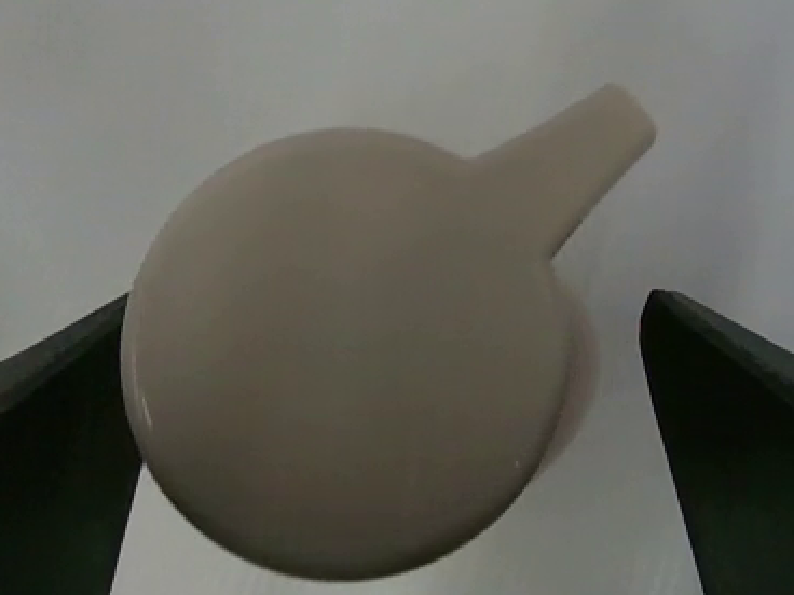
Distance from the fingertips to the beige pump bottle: 6 cm.
